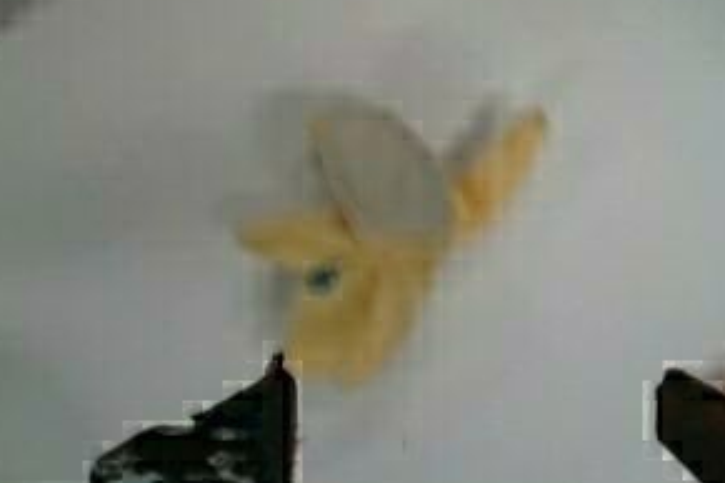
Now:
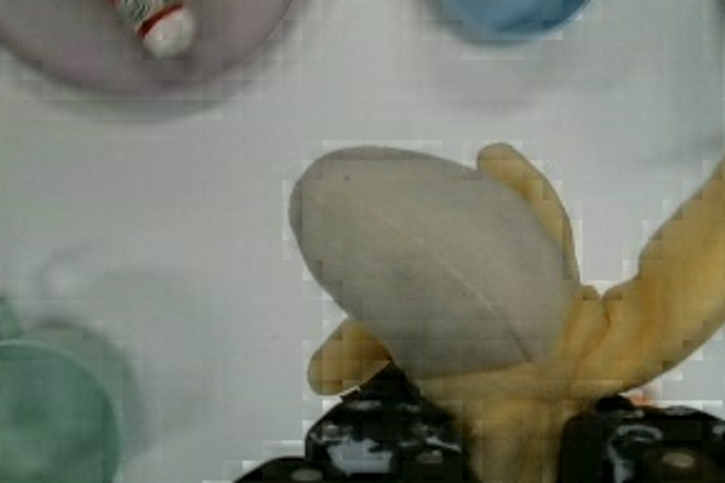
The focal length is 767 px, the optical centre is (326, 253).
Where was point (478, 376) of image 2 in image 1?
moved
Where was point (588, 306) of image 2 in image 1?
moved
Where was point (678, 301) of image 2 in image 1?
moved
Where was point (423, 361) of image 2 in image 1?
moved
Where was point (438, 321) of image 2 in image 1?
moved
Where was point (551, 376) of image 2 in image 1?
moved
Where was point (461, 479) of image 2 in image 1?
on the gripper
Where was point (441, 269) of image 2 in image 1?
moved
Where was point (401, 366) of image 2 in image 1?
moved
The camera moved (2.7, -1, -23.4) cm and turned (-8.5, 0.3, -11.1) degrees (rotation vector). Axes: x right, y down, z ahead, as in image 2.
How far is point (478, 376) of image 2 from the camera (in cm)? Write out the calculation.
Match in image 1: it moved, so can't triangulate
Depth ≈ 13.9 cm
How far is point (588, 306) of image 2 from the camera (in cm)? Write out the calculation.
Match in image 1: it moved, so can't triangulate
Depth ≈ 14.3 cm
